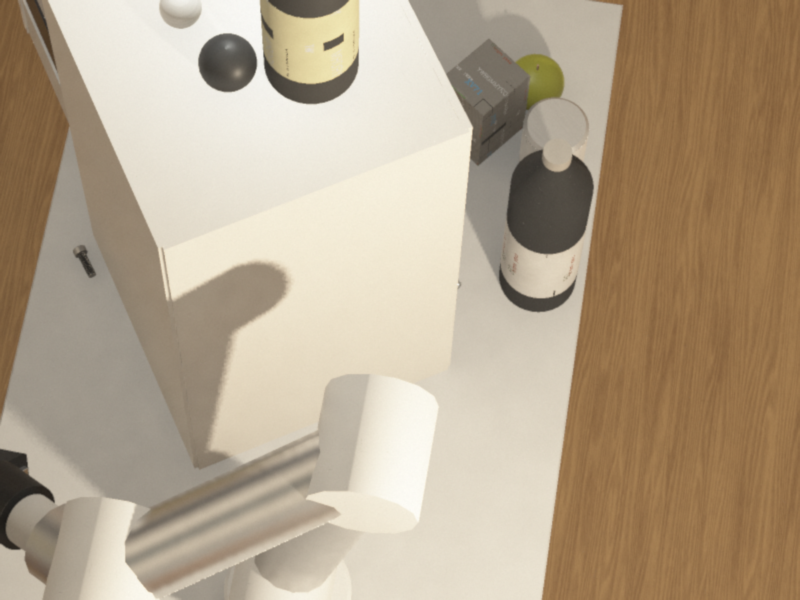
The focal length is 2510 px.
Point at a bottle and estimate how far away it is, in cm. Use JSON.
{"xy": [545, 227], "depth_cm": 264.1}
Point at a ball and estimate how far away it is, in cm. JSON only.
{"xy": [227, 62], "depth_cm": 225.8}
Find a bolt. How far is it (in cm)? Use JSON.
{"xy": [84, 260], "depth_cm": 284.6}
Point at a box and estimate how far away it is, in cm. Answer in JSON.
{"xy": [490, 97], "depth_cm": 281.2}
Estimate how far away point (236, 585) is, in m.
2.567
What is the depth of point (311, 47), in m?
2.204
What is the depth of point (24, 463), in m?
2.415
